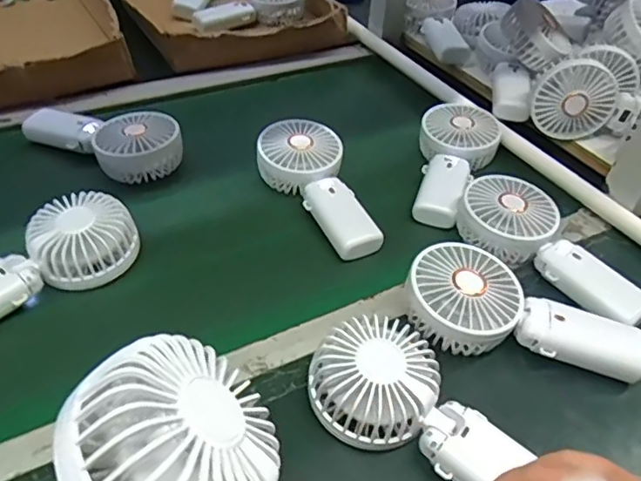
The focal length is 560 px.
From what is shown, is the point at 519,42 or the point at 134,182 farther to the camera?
the point at 519,42

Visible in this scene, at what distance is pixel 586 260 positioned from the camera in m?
0.477

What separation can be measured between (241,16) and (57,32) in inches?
11.07

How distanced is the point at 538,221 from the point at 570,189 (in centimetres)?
10.8

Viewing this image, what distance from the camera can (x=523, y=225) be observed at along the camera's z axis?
505 mm

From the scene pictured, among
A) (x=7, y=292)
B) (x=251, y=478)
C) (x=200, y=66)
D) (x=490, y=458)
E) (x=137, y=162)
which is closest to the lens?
(x=251, y=478)

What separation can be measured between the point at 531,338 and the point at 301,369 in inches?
6.88

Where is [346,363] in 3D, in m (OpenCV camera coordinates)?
(0.017, 0.082, 0.369)

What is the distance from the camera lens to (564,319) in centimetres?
42.6

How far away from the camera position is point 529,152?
24.14 inches

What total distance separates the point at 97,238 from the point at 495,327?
32.2cm

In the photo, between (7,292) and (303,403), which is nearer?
(303,403)

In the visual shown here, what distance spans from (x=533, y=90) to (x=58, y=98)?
55.2 centimetres

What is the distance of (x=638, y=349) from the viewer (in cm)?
41.6

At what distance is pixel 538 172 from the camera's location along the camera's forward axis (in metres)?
0.611

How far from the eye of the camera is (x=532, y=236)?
484 mm

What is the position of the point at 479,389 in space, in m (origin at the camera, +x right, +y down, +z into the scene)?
(0.116, 0.109, 0.408)

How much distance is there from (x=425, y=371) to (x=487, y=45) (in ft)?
1.640

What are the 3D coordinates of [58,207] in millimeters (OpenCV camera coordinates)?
(-224, -28, 476)

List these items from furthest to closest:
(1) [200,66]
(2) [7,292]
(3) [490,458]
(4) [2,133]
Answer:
(1) [200,66] > (4) [2,133] > (2) [7,292] > (3) [490,458]

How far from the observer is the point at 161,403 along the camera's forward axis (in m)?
0.209

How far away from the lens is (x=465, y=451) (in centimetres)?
34.8

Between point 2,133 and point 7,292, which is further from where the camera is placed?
point 2,133
